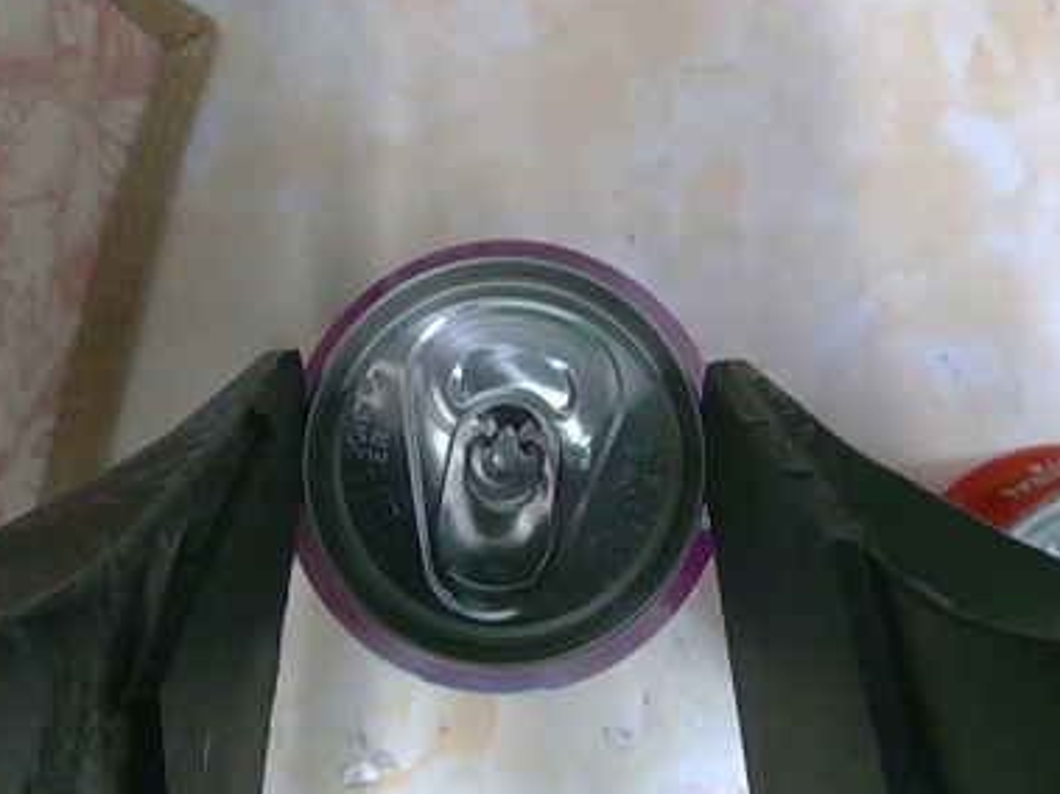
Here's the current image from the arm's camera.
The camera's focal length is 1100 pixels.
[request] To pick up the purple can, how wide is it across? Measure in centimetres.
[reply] 5.3
